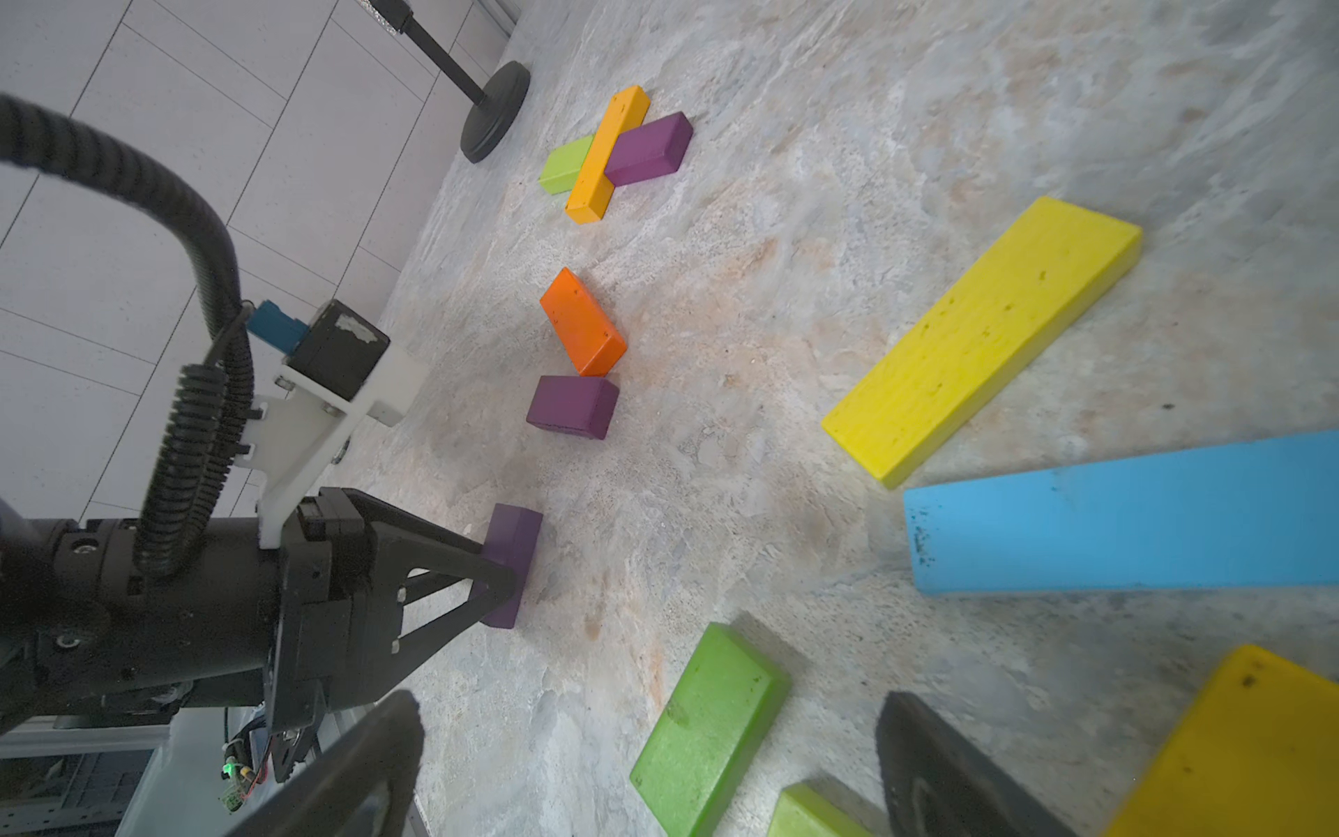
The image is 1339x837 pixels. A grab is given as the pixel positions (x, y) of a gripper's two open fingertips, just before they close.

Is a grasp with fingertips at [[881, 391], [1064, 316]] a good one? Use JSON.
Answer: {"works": false, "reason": "too_narrow"}

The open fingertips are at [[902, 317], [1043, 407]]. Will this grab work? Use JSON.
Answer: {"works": true}

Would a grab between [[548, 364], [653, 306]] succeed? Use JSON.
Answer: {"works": true}

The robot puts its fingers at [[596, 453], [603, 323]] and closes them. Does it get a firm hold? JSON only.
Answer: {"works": false, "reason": "finger_hits_object"}

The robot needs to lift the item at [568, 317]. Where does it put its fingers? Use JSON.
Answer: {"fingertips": [[545, 439], [614, 301]]}

